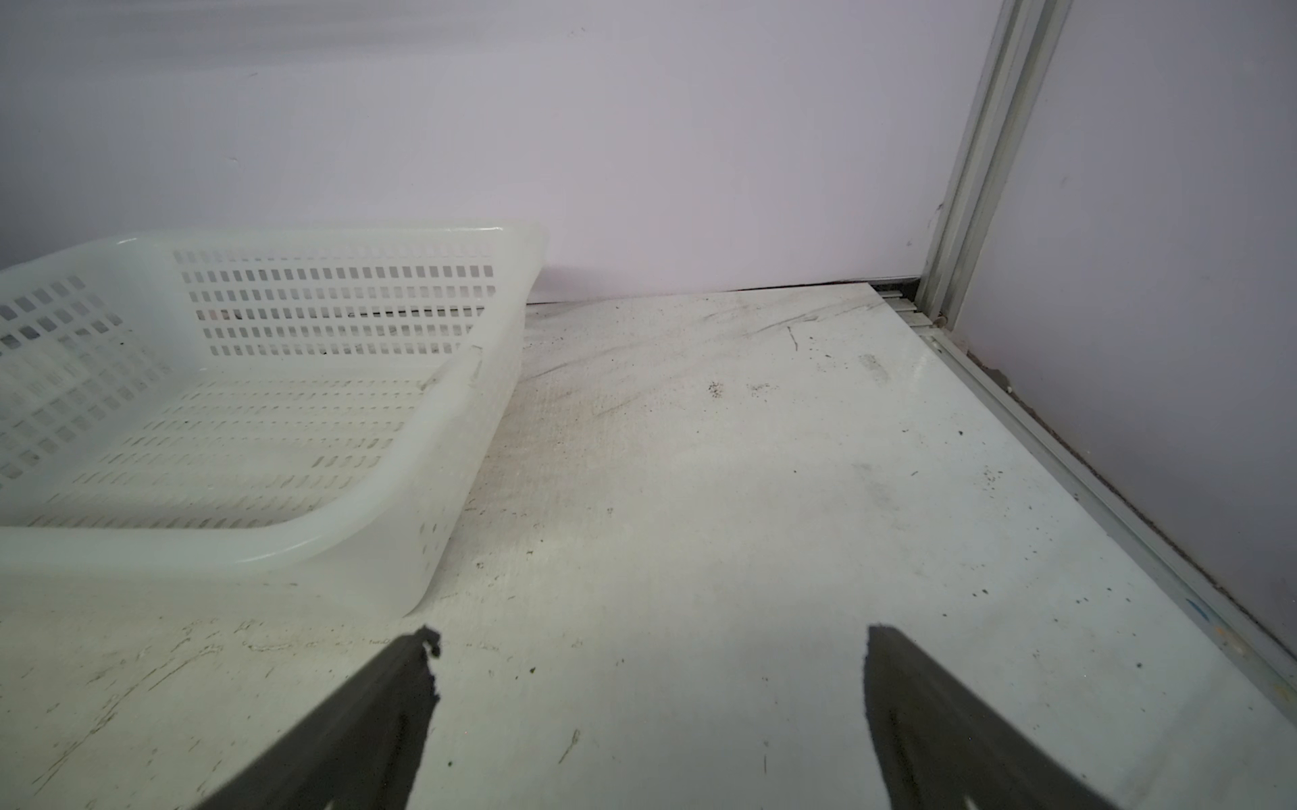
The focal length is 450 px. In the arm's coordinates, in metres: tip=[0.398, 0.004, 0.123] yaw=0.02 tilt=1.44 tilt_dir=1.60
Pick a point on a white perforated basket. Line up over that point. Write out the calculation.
White perforated basket: at (210, 543)
Going straight down, the gripper lands: below the picture
Offset right in the picture: about -0.121 m
Offset up in the picture: about 0.031 m
Picture right, in the arm's axes = (cos(yaw), sin(yaw)) = (cos(0.02), sin(0.02)) = (1.000, 0.020)
Picture up, in the arm's axes = (-sin(yaw), cos(yaw)) = (-0.020, 1.000)
Move = offset right * picture right + offset up * picture up = -0.121 * (1.000, 0.020) + 0.031 * (-0.020, 1.000) = (-0.122, 0.029) m
Goal = tip + move = (0.398, 0.004) + (-0.122, 0.029) = (0.276, 0.033) m
Length of the move = sqrt((-0.122)^2 + 0.029^2) = 0.125 m
Lined up before the move (within 0.02 m)? 0.125 >= 0.02, so no
